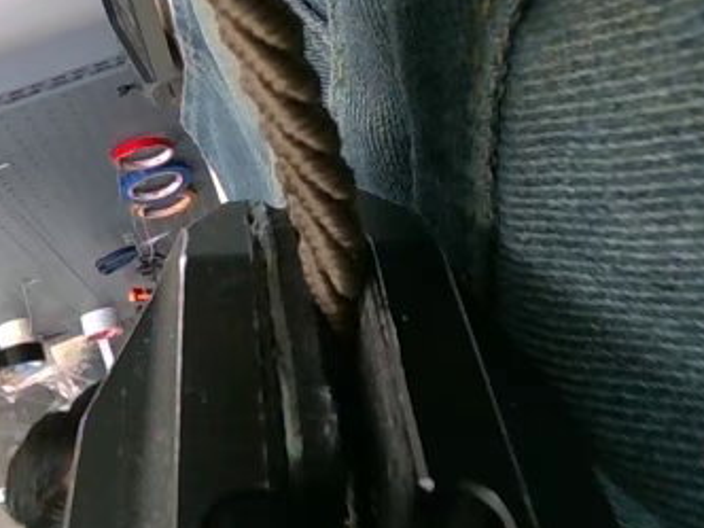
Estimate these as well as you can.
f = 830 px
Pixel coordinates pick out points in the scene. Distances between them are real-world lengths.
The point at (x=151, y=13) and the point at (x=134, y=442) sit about 538mm from each other.
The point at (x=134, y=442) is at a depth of 63mm.
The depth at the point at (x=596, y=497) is 64mm.
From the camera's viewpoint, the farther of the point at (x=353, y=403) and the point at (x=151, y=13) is the point at (x=151, y=13).
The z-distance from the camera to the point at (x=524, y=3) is 72mm.
